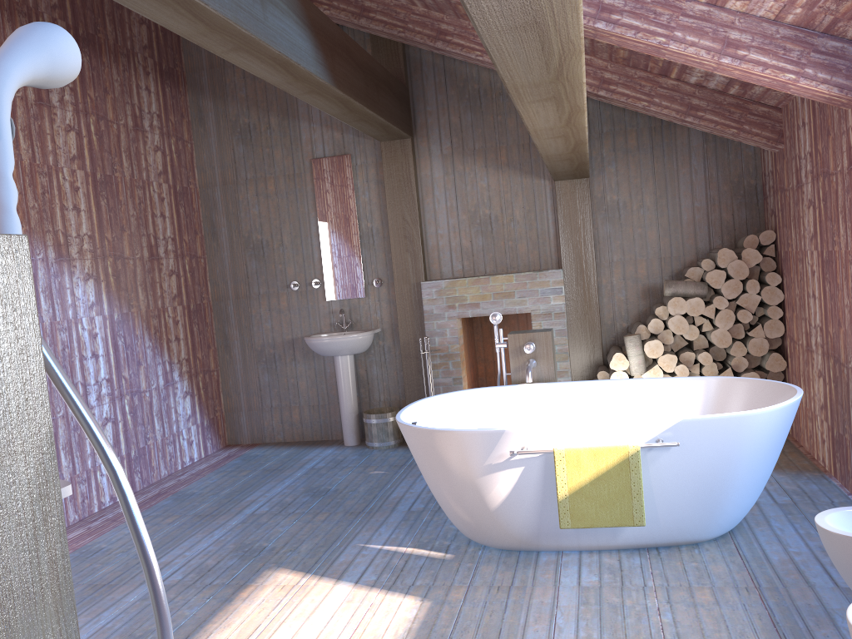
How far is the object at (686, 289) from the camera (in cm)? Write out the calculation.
Edges: (663, 287), (708, 290)
Real span ≈ 32.8 cm
Span in the image = sqrt((708 - 663)^2 + (290 - 287)^2) = 45 px
Focal length ≈ 740 px
Depth = focal length * real span / span in the image = 740 * 32.8 / 45 = 539.4 cm
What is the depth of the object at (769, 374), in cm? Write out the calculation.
Edges: (756, 370), (784, 377)
Real span ≈ 21.2 cm
Span in the image = sqrt((784 - 756)^2 + (377 - 370)^2) = 29 px
Depth = focal length * real span / span in the image = 740 * 21.2 / 29 = 541.0 cm
